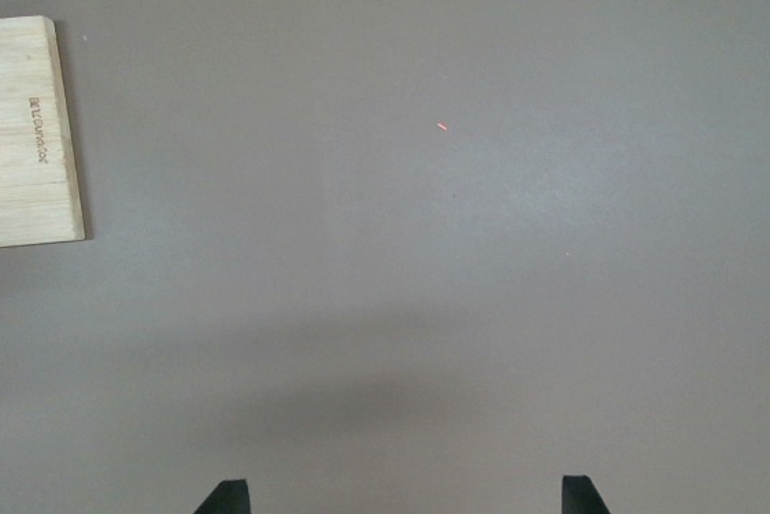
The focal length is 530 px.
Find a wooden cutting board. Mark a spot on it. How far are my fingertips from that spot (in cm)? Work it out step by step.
Where the fingertips would meet: pixel (406, 485), depth ≈ 16.4 cm
Wooden cutting board: pixel (41, 211), depth ≈ 57.9 cm
Forward = object depth − fingertip depth = 57.9 − 16.4 = 41.5 cm
Right of the fingertips ≈ -43.1 cm
Down from the fingertips ≈ -14.9 cm
Distance = √(forward² + right² + down²) = √(41.5² + (-43.1)² + (-14.9)²) = 61.7 cm
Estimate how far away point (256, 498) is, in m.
0.623
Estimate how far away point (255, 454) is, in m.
0.617
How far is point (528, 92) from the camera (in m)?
0.567
